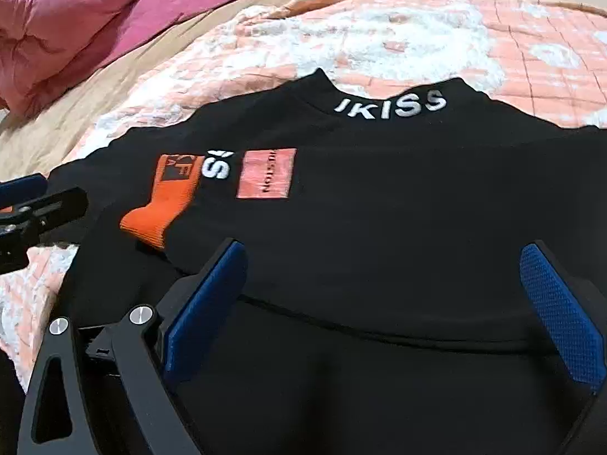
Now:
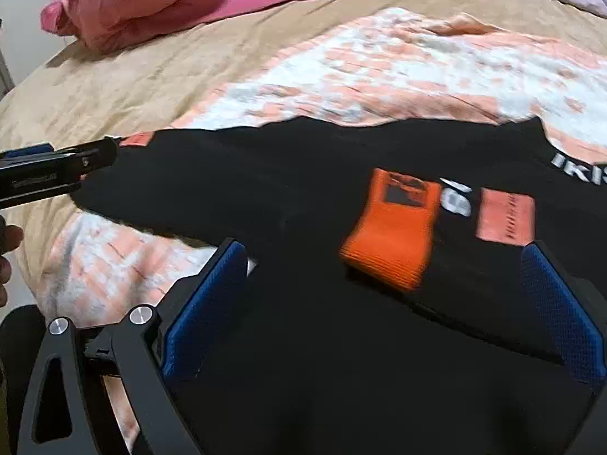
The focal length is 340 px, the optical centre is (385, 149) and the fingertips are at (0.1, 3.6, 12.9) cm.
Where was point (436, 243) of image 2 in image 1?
[191, 207]
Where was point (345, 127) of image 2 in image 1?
[165, 127]
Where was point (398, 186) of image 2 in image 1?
[173, 165]
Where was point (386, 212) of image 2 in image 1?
[160, 189]
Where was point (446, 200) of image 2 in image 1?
[206, 168]
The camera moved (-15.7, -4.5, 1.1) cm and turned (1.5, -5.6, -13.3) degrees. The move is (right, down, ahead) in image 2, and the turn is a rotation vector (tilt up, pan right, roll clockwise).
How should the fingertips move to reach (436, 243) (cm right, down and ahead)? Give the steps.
Same point in image 1: (191, 207)
Lens distortion: too large to triangulate
Depth by eye ~ 21.4 cm
Right of the camera ~ 3.3 cm
Down from the camera ~ 6.1 cm
From the fingertips = (right, down, depth) - fingertips = (3.3, 6.1, 21.4) - (0.1, 3.6, 12.9) = (3.2, 2.5, 8.5) cm
Between the fingers? no
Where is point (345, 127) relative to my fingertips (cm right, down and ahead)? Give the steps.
Same point in image 1: (165, 127)
Lens distortion: too large to triangulate
Depth by eye ~ 32.0 cm
Right of the camera = (x - centre x) * depth / focal length = (345 - 385) * 32.0 / 340 = -3.8 cm
Down from the camera = (y - centre y) * depth / focal length = (127 - 149) * 32.0 / 340 = -2.1 cm
From the fingertips = (right, down, depth) - fingertips = (-3.8, -2.1, 32.0) - (0.1, 3.6, 12.9) = (-3.9, -5.7, 19.1) cm
Between the fingers? no
